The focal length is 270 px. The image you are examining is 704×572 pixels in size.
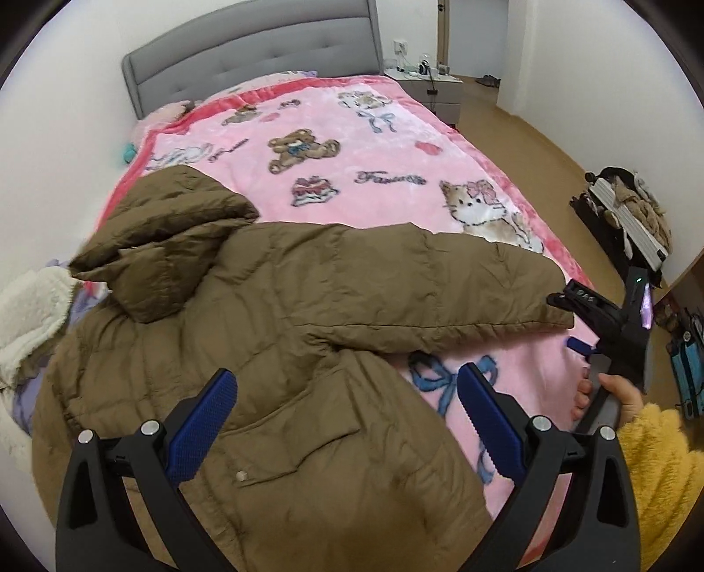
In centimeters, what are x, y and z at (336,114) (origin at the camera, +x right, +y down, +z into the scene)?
(-4.2, -59.6, 75.4)

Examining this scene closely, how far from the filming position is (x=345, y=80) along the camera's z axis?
3.411 ft

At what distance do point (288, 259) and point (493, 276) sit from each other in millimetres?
266

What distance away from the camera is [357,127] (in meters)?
0.69

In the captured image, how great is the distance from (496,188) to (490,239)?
0.19 metres

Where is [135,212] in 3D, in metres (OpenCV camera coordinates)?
(-0.359, -0.138, 0.334)

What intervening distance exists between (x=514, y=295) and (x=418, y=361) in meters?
0.16

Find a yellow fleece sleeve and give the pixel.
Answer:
(660, 475)

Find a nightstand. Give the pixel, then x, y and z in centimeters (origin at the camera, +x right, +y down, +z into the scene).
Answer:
[440, 88], at (55.4, -125.8, 123.3)

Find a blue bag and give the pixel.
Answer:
[686, 369]

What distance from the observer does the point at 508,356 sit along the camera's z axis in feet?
1.06

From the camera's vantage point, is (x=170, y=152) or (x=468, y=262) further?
(x=170, y=152)

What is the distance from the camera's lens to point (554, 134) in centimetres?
146.6

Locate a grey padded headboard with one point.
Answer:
(246,57)

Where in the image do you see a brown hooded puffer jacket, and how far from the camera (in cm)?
[263,316], 30.4 cm

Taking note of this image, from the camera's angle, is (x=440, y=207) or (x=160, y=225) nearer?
(x=160, y=225)

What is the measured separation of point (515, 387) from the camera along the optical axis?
0.980 feet

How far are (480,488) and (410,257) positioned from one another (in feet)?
0.92

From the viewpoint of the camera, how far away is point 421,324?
0.29m

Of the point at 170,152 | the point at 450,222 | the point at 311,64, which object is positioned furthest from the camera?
the point at 311,64

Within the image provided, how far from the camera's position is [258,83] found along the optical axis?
101.1cm

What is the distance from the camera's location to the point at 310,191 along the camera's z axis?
529 mm
